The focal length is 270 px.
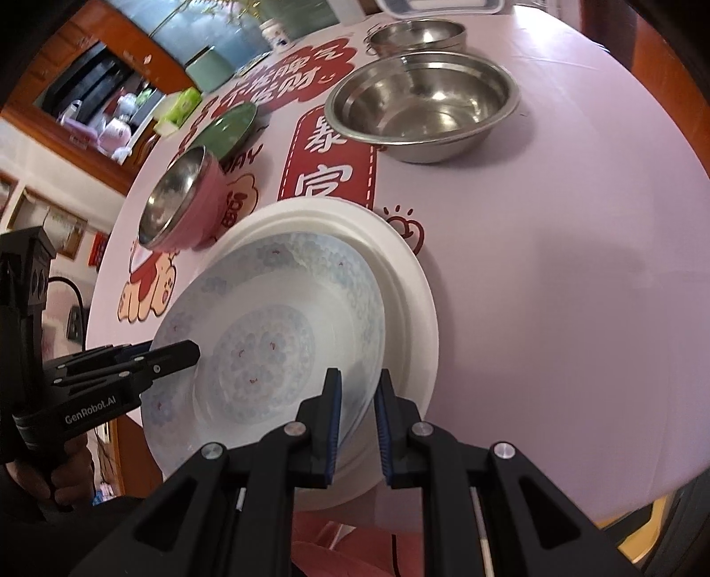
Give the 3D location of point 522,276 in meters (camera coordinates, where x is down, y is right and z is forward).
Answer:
(-0.018, 0.100, 0.141)

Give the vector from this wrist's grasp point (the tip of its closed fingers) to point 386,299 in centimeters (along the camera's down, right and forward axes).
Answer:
(-4.0, 1.6, 2.5)

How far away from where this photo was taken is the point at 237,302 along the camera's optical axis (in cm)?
18.6

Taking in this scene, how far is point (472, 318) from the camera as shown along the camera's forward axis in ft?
0.48

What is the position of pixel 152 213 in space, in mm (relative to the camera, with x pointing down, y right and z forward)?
(-106, -233, 233)

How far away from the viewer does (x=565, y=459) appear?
103 millimetres

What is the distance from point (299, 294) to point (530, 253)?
5.86 inches

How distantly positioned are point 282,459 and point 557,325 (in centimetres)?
15.4

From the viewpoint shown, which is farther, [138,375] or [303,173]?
[303,173]

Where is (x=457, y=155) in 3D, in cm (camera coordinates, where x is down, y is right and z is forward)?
(-10.7, 7.2, 16.2)

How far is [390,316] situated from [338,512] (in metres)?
0.14

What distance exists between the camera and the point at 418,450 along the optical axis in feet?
0.23

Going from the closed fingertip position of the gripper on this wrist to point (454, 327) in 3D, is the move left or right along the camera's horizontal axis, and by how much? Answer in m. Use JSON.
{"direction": "right", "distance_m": 0.056}

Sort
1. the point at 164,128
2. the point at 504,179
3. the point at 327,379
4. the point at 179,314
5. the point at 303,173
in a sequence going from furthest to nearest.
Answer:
the point at 164,128 > the point at 303,173 > the point at 179,314 > the point at 504,179 > the point at 327,379

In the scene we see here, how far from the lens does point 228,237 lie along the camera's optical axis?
215 mm

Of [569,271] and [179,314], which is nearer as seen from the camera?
[569,271]

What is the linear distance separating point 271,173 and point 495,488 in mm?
299

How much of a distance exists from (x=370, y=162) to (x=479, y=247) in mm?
118

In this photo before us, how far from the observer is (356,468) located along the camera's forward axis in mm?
129

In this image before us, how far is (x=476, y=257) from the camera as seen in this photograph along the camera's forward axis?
155 millimetres

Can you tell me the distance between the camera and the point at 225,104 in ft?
1.32

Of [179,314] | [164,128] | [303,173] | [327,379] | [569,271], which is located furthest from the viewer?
[164,128]

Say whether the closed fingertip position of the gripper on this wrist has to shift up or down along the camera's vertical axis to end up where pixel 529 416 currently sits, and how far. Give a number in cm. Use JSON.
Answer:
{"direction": "down", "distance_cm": 2.5}

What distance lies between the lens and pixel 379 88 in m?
0.19

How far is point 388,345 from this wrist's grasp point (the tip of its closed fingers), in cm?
2.9

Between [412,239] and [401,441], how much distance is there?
13.4 cm

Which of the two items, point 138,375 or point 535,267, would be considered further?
point 535,267
